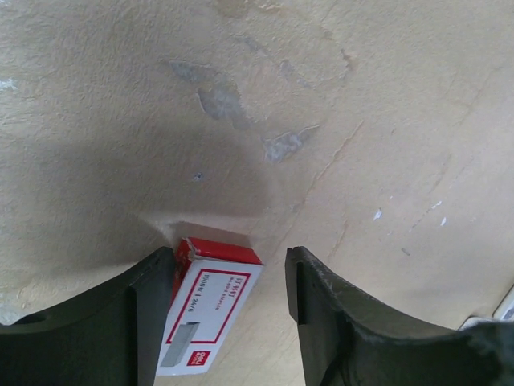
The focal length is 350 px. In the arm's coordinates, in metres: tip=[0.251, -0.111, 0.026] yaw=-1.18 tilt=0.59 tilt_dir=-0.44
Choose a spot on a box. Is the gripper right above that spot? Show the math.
Box: pixel (220, 267)
Going straight down, the gripper lands at: (224, 242)
Error right in the picture ≈ -0.005 m
Error up in the picture ≈ -0.005 m
Picture right, in the arm's axes = (cos(yaw), sin(yaw)) = (cos(-1.18), sin(-1.18)) = (0.381, -0.925)
Picture up, in the arm's axes = (-sin(yaw), cos(yaw)) = (0.925, 0.381)
Move = error right × picture right + error up × picture up = -0.005 × (0.381, -0.925) + (-0.005) × (0.925, 0.381) = (-0.007, 0.003) m
Target = tip + move = (0.251, -0.111) + (-0.007, 0.003) = (0.244, -0.108) m
Length of the move = √((-0.007)² + 0.003²) = 0.008 m
Lined up (within 0.02 m)? 0.008 < 0.02, so yes
